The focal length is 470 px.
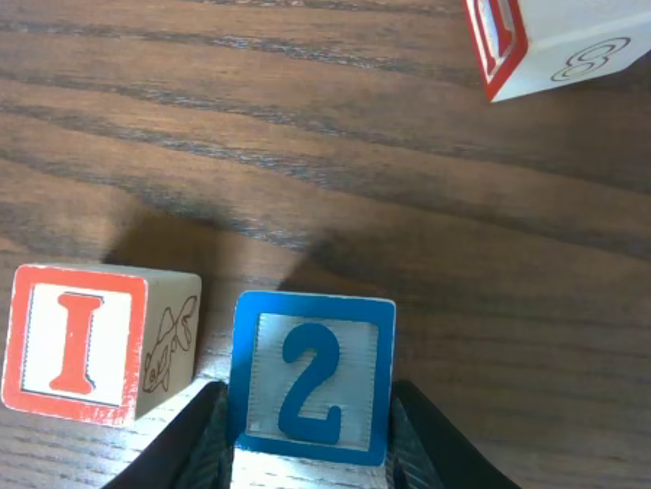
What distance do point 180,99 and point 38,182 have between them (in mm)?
47

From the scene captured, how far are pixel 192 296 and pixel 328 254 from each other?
0.035 metres

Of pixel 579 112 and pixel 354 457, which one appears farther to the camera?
pixel 579 112

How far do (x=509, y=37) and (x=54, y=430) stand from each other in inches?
5.68

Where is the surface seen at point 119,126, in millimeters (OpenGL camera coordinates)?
(-56, 32, -125)

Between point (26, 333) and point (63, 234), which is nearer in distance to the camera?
point (26, 333)

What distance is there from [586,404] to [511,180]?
5.4 centimetres

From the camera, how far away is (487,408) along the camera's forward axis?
0.366 ft

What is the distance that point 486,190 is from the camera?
11.4 centimetres

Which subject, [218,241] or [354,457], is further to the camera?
[218,241]

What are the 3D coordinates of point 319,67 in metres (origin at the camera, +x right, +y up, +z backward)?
(-0.002, 0.045, -0.121)

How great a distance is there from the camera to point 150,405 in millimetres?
95

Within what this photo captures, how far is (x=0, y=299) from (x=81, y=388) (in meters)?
0.057

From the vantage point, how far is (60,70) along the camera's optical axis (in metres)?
0.128

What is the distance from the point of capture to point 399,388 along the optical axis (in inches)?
3.45

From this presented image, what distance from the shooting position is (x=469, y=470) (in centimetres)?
6.3

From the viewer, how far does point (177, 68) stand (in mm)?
124

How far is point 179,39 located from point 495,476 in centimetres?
12.3

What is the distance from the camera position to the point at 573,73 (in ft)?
0.344

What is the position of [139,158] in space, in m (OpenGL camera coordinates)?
(-0.050, 0.023, -0.124)

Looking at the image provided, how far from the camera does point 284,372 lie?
0.279ft
